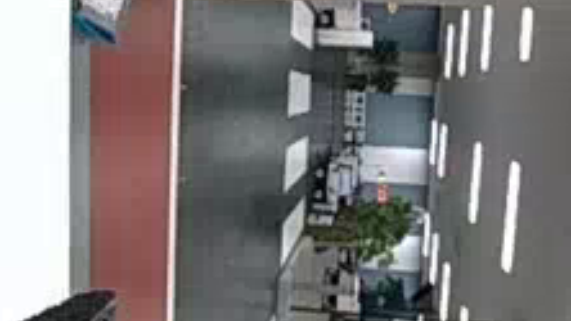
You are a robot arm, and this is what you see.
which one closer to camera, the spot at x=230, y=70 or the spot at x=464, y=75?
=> The spot at x=230, y=70
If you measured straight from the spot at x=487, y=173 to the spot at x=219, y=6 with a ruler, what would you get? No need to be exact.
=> 5.3 m
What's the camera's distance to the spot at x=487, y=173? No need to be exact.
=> 7.8 m
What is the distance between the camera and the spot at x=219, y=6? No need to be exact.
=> 3.9 m
